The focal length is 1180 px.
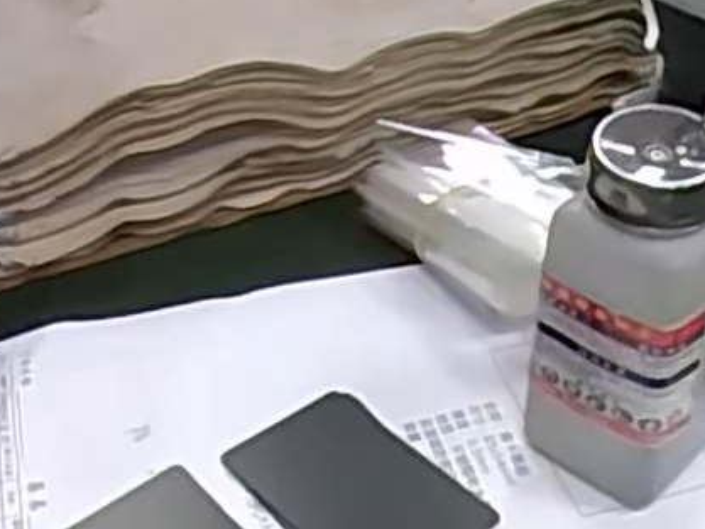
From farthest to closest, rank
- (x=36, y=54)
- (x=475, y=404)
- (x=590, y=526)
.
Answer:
1. (x=36, y=54)
2. (x=475, y=404)
3. (x=590, y=526)

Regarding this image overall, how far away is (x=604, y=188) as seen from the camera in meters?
0.371

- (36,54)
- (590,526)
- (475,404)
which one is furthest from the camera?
(36,54)

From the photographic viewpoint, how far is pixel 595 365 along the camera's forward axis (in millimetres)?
383

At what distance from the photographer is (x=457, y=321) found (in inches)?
19.16

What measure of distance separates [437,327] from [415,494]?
0.089 metres

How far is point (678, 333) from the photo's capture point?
1.182ft

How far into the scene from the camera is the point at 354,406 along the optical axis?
1.488 feet

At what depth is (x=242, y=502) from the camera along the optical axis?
417 millimetres

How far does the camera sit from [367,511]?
0.409 m

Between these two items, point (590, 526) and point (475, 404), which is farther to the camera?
point (475, 404)

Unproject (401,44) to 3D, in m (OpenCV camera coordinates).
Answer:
(0.022, -0.102, 0.538)

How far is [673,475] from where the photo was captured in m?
0.416

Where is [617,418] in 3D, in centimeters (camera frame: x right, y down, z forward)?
(8.6, 4.9, 38.7)

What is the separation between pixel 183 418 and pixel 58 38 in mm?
201

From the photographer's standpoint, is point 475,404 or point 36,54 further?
point 36,54

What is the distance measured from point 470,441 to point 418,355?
49 mm

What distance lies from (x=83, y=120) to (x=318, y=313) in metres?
0.128

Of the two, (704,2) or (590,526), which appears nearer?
(590,526)

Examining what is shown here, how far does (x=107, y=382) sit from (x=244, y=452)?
6.6 cm

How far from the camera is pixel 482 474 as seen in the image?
16.68 inches

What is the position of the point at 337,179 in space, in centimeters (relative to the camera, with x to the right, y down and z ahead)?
(-0.8, -4.1, 55.9)

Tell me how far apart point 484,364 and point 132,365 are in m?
0.139
